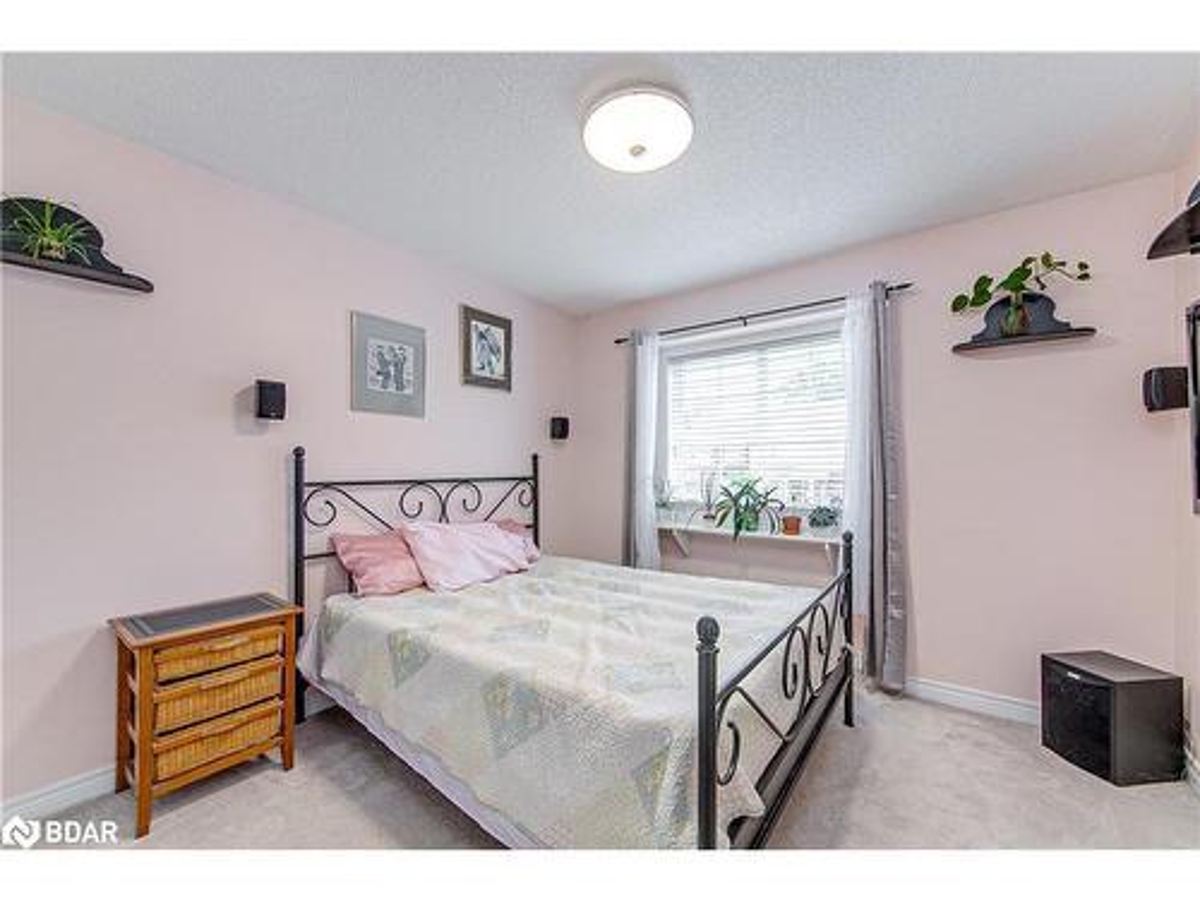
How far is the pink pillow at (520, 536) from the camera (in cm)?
311.3
